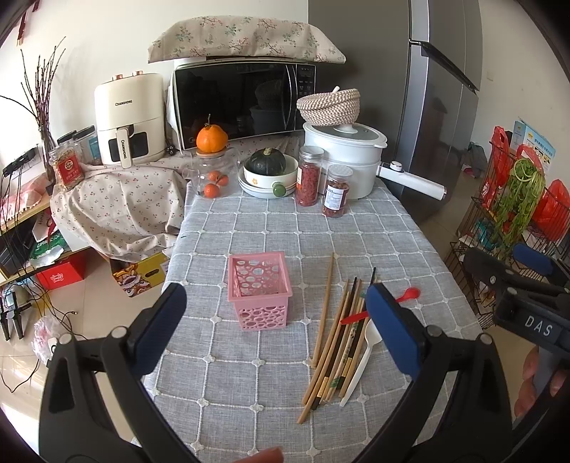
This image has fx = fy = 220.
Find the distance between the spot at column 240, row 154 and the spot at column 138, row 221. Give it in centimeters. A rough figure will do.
40 centimeters
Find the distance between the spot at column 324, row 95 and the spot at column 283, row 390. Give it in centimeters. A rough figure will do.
60 centimeters
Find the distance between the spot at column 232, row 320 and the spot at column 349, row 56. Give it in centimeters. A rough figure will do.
91 centimeters
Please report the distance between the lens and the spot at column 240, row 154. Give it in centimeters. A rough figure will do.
68 centimeters
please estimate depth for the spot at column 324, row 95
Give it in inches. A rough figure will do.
19 inches
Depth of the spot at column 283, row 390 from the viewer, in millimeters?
228 millimeters
